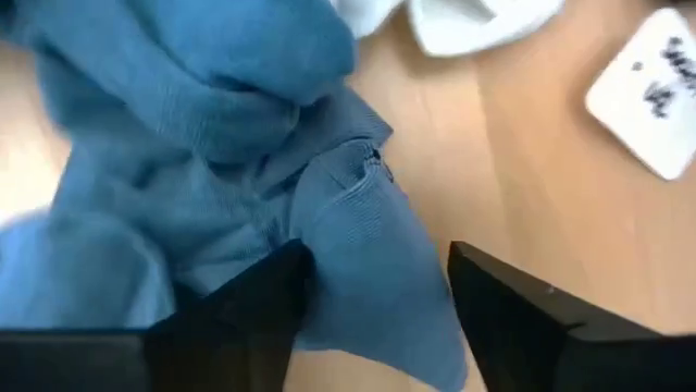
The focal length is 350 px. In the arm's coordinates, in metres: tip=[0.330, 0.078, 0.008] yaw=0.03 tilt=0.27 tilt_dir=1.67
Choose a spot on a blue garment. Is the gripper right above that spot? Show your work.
Blue garment: pixel (359, 256)
Going straight down, the gripper lands at: (384, 257)
Error right in the image ~ -0.008 m
Error up in the image ~ 0.004 m
Image right, in the arm's axes = (cos(yaw), sin(yaw)) = (cos(0.03), sin(0.03)) = (1.000, 0.030)
Image up, in the arm's axes = (-sin(yaw), cos(yaw)) = (-0.030, 1.000)
Move = error right * image right + error up * image up = -0.008 * (1.000, 0.030) + 0.004 * (-0.030, 1.000) = (-0.008, 0.004) m
Goal = tip + move = (0.330, 0.078) + (-0.008, 0.004) = (0.322, 0.082) m
Distance to move = sqrt((-0.008)**2 + 0.004**2) = 0.009 m
Lined up (within 0.02 m)? 0.009 < 0.02, so yes
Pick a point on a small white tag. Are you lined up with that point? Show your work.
Small white tag: pixel (651, 93)
Going straight down, the gripper lands at: (384, 257)
Error right in the image ~ 0.092 m
Error up in the image ~ 0.053 m
Image right, in the arm's axes = (cos(yaw), sin(yaw)) = (cos(0.03), sin(0.03)) = (1.000, 0.030)
Image up, in the arm's axes = (-sin(yaw), cos(yaw)) = (-0.030, 1.000)
Move = error right * image right + error up * image up = 0.092 * (1.000, 0.030) + 0.053 * (-0.030, 1.000) = (0.090, 0.056) m
Goal = tip + move = (0.330, 0.078) + (0.090, 0.056) = (0.420, 0.134) m
Distance to move = sqrt(0.090**2 + 0.056**2) = 0.106 m
Lined up (within 0.02 m)? 0.106 >= 0.02, so no
